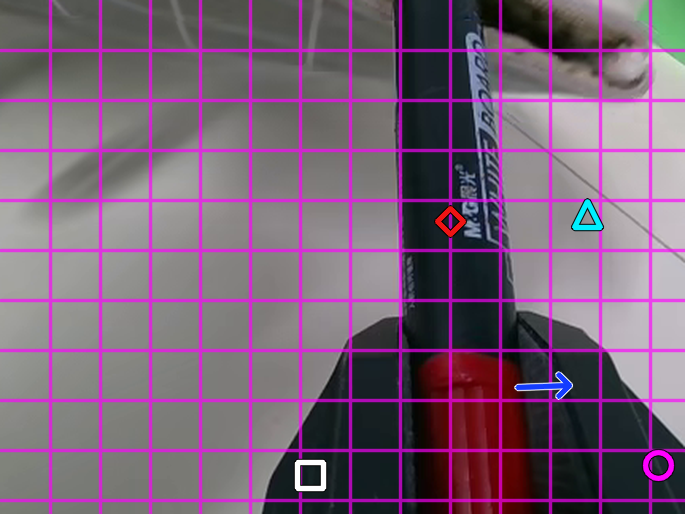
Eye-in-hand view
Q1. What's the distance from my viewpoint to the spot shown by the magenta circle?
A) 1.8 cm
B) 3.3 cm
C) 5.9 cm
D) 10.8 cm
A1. C

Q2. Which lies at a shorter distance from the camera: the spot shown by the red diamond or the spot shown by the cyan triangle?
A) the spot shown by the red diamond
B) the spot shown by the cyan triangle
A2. A

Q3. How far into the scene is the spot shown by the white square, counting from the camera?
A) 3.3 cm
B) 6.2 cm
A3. B

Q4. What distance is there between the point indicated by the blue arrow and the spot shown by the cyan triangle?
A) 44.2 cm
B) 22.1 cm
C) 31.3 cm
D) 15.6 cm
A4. B

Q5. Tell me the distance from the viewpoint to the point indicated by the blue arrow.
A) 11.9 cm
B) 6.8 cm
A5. B

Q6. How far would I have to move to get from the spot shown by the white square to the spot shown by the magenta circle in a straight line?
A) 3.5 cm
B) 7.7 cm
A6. A

